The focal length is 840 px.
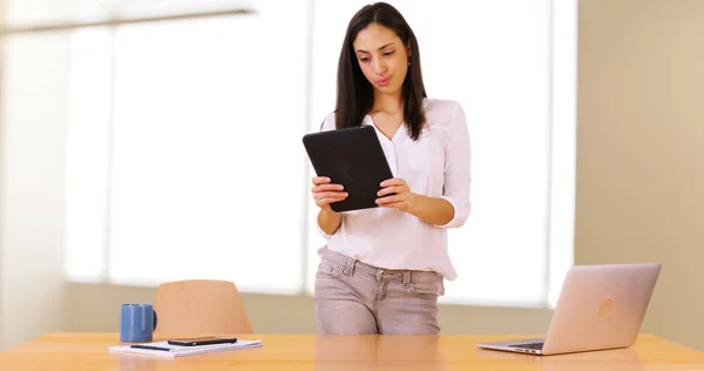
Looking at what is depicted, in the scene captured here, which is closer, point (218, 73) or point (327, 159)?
point (327, 159)

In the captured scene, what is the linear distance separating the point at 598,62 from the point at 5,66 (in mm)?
3673

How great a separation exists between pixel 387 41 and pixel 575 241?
8.20ft

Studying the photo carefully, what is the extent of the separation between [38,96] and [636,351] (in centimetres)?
473

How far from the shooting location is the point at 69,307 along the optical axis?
20.0 ft

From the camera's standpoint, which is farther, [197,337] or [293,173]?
[293,173]

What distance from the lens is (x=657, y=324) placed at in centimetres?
465

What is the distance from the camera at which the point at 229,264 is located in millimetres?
5797

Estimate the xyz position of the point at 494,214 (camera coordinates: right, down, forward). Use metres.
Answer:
(0.89, 0.18, 5.21)

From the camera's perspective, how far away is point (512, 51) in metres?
5.19

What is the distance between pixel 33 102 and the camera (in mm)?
5715

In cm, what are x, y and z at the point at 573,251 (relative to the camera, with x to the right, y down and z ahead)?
(127, 38, 482)

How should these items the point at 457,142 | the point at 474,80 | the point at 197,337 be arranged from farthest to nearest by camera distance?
the point at 474,80 → the point at 457,142 → the point at 197,337

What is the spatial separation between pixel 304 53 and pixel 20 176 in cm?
206

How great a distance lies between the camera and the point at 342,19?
5.53 meters

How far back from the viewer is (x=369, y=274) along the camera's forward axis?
8.38ft

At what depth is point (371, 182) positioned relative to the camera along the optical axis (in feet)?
8.18

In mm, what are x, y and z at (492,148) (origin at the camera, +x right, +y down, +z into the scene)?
(873, -230, 5223)

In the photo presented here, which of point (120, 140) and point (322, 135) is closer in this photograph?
point (322, 135)

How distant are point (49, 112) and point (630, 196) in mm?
3938

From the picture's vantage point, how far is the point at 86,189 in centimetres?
612

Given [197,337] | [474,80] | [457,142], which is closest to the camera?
[197,337]

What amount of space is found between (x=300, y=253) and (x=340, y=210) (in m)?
3.09
